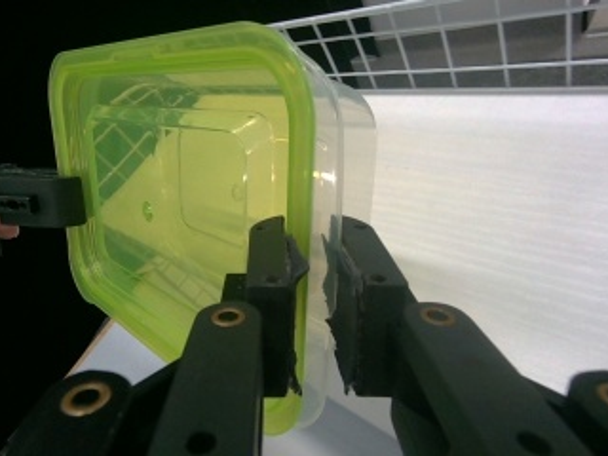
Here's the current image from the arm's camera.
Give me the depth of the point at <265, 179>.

15.9 centimeters

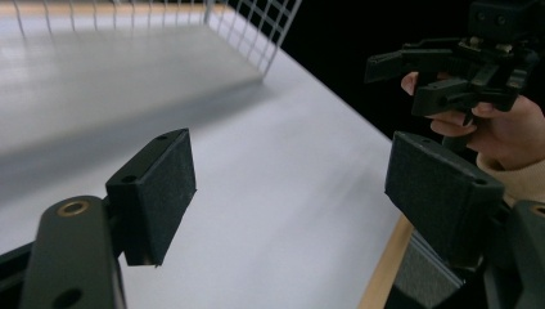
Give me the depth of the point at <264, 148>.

36.7 centimeters

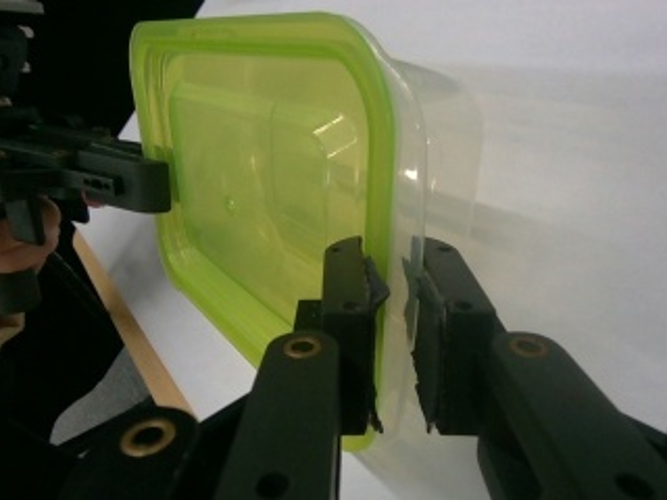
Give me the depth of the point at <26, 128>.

22.8 centimeters

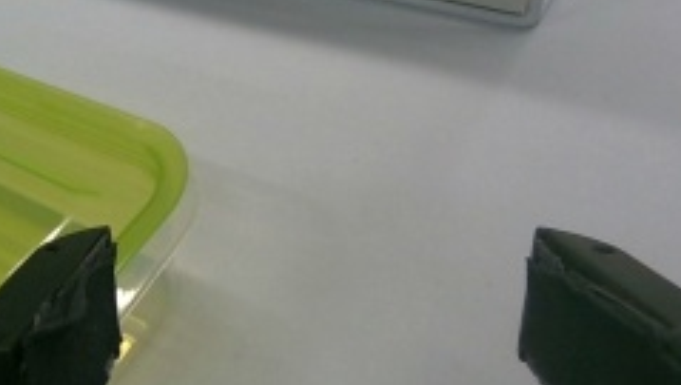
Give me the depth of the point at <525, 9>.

25.5 centimeters

